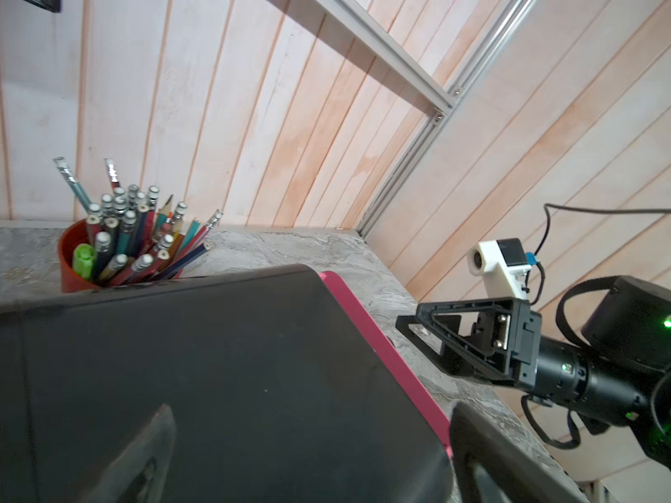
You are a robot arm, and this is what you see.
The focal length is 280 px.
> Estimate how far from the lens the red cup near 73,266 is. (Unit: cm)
~19.1 centimeters
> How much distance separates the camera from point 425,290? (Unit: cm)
~79.3 centimeters
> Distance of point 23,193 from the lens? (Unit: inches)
~12.3 inches
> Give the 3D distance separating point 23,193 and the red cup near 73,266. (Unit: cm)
~23.7 centimeters
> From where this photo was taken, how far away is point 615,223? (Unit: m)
~0.572 meters
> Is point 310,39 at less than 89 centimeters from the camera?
yes
